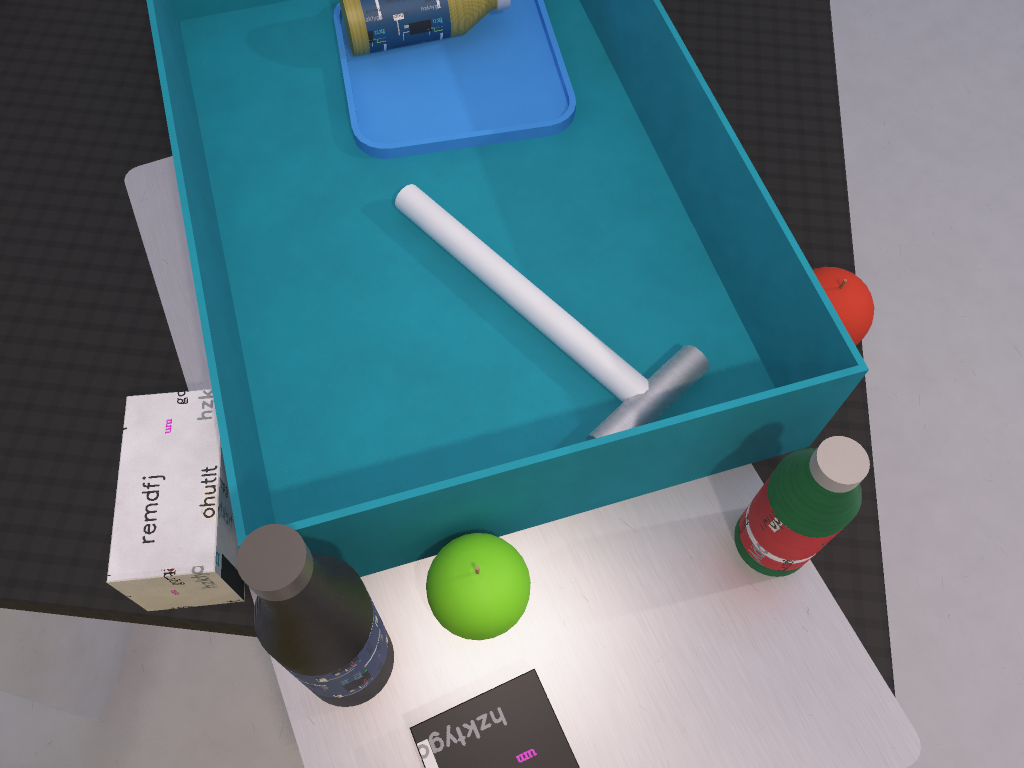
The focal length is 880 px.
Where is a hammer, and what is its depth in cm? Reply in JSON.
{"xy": [560, 323], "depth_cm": 67.8}
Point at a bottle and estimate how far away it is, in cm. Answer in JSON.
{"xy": [802, 506], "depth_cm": 52.3}
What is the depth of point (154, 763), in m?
1.244
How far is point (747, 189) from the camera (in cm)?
64.4
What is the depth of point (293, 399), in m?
0.672
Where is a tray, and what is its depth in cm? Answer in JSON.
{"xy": [460, 87], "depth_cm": 82.6}
